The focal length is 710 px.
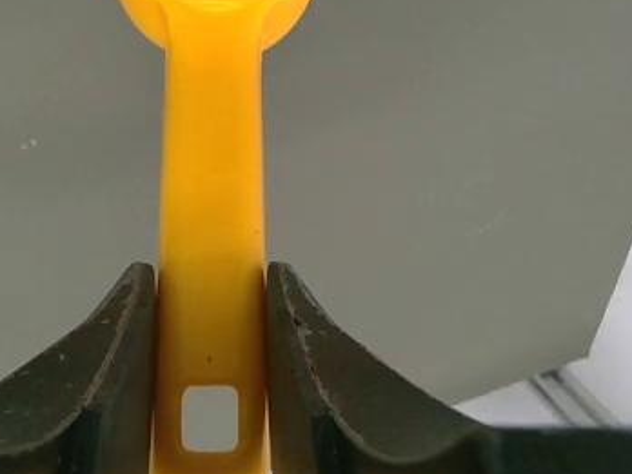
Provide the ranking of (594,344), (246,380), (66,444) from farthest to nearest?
(594,344), (246,380), (66,444)

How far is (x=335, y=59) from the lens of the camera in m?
0.382

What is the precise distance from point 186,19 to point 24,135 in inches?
8.73

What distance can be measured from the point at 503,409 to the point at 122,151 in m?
0.502

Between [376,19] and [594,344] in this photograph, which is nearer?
[376,19]

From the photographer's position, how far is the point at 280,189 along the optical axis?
419 millimetres

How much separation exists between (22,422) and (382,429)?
1.42 inches

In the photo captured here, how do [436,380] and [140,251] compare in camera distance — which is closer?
[140,251]

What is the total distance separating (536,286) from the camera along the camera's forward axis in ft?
1.983

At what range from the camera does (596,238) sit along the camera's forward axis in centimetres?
60.3

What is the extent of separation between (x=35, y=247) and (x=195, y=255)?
0.888 feet

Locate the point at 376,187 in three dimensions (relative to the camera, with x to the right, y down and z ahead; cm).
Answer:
(3.7, -3.1, 45.4)

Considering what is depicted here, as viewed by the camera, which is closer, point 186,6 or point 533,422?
point 186,6

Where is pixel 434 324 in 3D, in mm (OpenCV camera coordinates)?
(90, 67, 572)

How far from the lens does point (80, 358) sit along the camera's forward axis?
0.092 metres

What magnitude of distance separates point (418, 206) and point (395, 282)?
65mm

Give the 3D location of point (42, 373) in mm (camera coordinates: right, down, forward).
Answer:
(-34, 17, 87)

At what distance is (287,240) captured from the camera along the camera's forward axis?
0.447 m

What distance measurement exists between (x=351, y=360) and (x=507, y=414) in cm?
66.3

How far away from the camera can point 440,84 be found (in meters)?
0.428

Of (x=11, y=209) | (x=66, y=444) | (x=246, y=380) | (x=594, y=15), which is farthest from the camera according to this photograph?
(x=594, y=15)

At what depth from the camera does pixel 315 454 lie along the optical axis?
6.8 cm

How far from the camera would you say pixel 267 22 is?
14.4 cm
